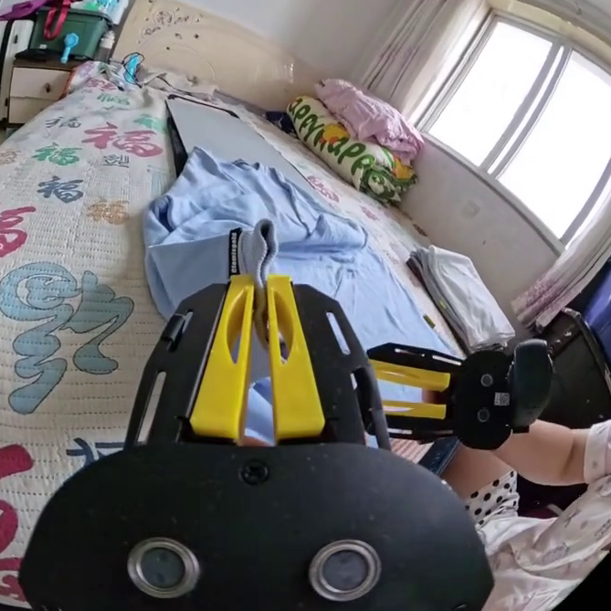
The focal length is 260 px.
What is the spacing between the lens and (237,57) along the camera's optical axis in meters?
2.203

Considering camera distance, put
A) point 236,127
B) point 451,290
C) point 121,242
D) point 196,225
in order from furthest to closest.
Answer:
1. point 236,127
2. point 451,290
3. point 196,225
4. point 121,242

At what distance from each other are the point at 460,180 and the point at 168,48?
148.91 inches

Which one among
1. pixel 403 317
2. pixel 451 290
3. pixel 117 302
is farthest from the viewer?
pixel 451 290

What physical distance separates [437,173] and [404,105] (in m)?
1.034

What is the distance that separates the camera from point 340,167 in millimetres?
2365

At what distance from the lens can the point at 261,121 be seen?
256.7 centimetres

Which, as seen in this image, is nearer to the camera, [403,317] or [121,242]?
[121,242]

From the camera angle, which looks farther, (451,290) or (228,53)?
(228,53)

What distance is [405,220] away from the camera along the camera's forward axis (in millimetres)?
2729

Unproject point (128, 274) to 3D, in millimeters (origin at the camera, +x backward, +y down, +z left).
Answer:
(-451, -57, 371)

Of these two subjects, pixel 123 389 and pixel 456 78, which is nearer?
pixel 123 389

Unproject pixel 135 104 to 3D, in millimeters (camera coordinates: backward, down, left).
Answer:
(-1118, -1354, 1116)

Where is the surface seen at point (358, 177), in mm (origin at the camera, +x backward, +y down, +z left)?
(-2341, -1247, -567)

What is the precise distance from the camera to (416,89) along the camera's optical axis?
7.940ft

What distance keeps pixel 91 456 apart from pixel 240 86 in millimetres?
3930

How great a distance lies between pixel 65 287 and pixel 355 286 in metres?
0.822

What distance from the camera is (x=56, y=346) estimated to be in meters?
0.280

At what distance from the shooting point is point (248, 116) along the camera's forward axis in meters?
2.351

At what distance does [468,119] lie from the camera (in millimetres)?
2490

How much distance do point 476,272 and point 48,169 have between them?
87.91 inches

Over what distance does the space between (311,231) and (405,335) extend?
1.579 ft

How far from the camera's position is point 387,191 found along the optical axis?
2654 millimetres
